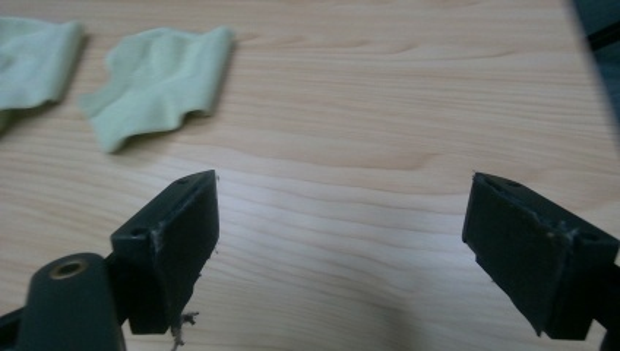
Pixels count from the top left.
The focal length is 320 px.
How far does the camera sit from point 123,239?
A. 1.9 cm B. 3.4 cm C. 1.1 cm D. 6.1 cm
D
What's the camera depth reading for point 277,326?
A. 12.9 cm B. 6.0 cm
A
How far is it from point 167,110 over to point 98,299?
A. 16.9 cm B. 9.2 cm
A
